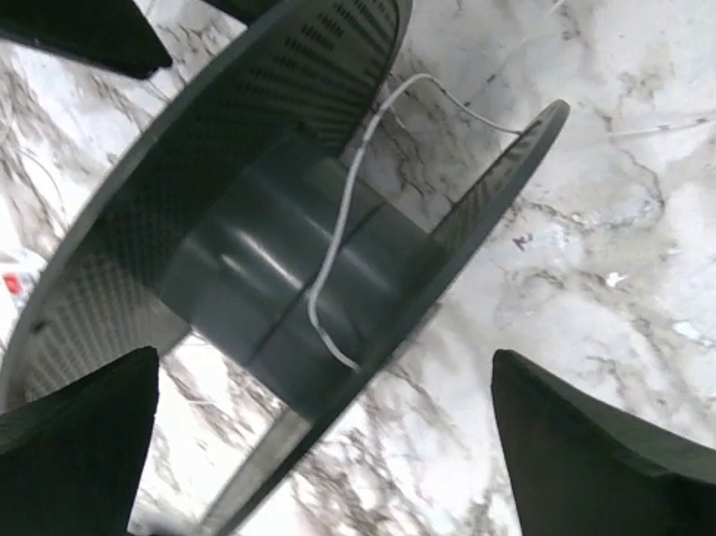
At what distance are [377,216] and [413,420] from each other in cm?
21.8

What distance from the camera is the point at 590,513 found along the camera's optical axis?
0.290 feet

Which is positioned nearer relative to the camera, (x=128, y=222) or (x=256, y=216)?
(x=128, y=222)

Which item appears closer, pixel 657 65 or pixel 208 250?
pixel 208 250

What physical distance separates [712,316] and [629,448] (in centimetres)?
22.3

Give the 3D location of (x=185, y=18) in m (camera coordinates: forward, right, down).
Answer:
(0.299, -0.089, -0.129)

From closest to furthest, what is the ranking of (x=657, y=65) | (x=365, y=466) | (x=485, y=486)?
(x=657, y=65) < (x=485, y=486) < (x=365, y=466)

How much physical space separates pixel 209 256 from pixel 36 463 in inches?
2.98

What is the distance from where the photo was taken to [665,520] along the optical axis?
0.220 feet

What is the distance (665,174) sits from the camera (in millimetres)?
251

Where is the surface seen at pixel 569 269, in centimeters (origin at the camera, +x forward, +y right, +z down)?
(28.1, 10.3, 0.1)

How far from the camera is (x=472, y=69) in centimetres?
26.2

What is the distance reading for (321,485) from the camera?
39.8 centimetres

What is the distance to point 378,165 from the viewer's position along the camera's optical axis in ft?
0.965

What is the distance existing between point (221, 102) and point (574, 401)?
0.307 ft

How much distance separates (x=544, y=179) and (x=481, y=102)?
0.046 m

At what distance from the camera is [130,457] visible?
126mm

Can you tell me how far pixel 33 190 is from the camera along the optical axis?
0.384 metres

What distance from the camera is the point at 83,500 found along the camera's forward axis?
103 millimetres

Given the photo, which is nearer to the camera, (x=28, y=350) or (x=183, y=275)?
(x=28, y=350)

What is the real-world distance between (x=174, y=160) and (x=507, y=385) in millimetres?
91

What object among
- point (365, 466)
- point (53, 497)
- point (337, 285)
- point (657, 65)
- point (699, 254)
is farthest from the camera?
point (365, 466)

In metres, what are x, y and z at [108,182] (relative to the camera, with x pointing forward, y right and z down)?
(0.115, -0.050, -0.017)
